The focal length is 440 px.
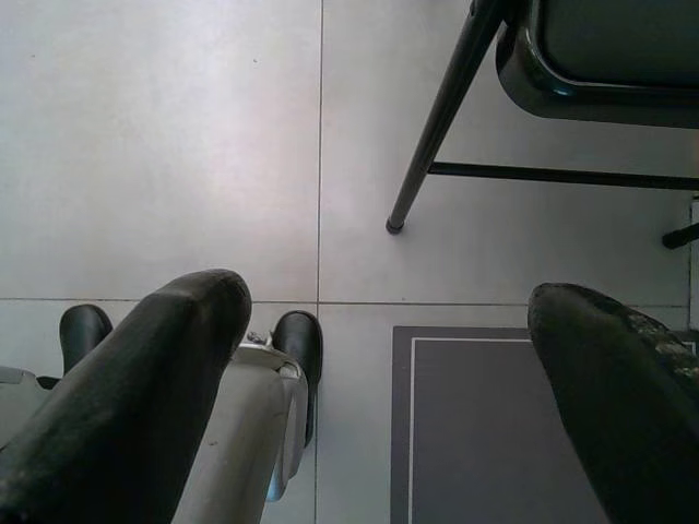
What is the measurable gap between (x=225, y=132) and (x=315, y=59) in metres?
0.164

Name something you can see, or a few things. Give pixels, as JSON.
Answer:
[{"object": "grey mat", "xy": [492, 427]}]

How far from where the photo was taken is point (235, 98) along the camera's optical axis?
24.64 inches

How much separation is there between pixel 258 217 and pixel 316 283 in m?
0.123

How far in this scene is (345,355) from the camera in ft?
2.050

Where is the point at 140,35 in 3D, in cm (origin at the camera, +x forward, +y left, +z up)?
(62.5, 29.7, 31.4)

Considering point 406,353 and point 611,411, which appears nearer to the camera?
point 611,411

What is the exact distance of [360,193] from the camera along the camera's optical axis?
0.626 meters

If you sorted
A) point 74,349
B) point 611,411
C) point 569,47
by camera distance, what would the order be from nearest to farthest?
point 611,411
point 569,47
point 74,349

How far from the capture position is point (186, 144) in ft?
2.048

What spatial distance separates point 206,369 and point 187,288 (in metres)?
0.015

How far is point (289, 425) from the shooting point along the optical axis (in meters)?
0.314

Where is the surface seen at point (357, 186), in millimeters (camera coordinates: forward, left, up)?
(626, -11, 100)

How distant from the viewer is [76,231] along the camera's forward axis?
0.620m

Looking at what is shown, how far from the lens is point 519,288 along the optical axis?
0.632 meters

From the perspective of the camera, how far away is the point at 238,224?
623 millimetres

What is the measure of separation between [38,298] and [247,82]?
1.386ft

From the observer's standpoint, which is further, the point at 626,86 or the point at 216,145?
the point at 216,145
